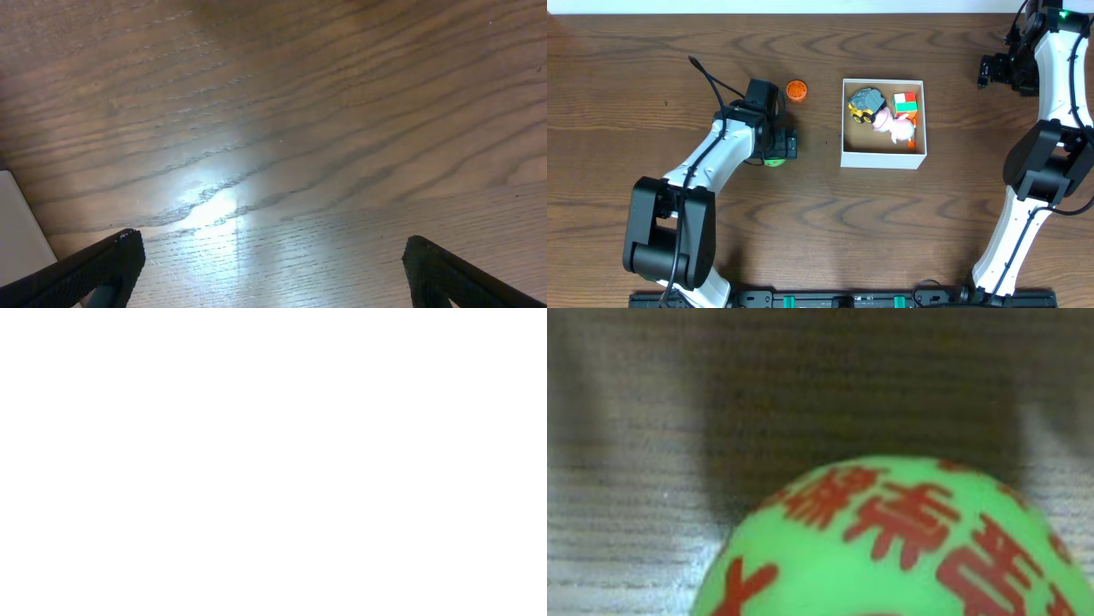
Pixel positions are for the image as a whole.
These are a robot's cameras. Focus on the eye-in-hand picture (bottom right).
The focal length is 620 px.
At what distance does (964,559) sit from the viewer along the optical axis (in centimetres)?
7.6

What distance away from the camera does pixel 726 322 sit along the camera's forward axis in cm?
11.8

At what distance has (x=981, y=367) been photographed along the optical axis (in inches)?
4.74

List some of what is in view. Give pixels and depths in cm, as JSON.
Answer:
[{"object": "green ball", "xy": [893, 614], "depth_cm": 7.2}]

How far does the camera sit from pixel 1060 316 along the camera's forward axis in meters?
0.117

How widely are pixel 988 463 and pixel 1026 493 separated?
0.036 ft

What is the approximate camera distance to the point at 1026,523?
8.4cm

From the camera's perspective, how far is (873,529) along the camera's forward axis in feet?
0.257

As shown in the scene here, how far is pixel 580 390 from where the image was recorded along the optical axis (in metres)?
0.122

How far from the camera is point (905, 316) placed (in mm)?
118

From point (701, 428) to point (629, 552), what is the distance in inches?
1.22

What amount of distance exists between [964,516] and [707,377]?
6.2cm

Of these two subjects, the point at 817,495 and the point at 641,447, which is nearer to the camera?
the point at 817,495

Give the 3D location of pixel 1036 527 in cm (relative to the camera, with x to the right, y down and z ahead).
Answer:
(3.0, 0.9, 8.5)

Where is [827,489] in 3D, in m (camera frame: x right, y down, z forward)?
(0.001, 0.004, 0.086)

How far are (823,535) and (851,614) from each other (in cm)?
1.1

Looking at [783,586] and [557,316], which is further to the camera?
[557,316]
